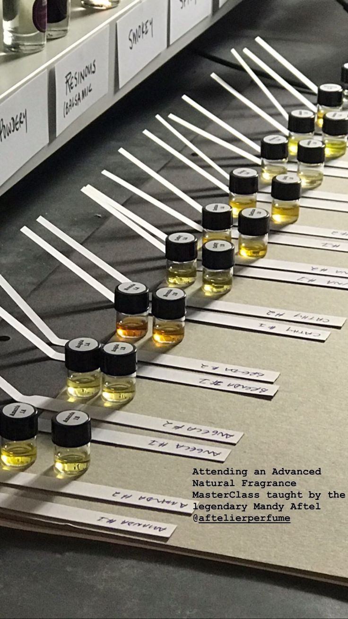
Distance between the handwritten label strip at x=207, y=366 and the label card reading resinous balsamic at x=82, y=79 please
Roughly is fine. around 20 centimeters
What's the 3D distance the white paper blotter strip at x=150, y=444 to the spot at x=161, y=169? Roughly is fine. around 35 centimeters
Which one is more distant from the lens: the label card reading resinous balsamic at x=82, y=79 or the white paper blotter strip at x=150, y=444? the label card reading resinous balsamic
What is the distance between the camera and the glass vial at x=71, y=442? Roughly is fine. around 74 centimeters
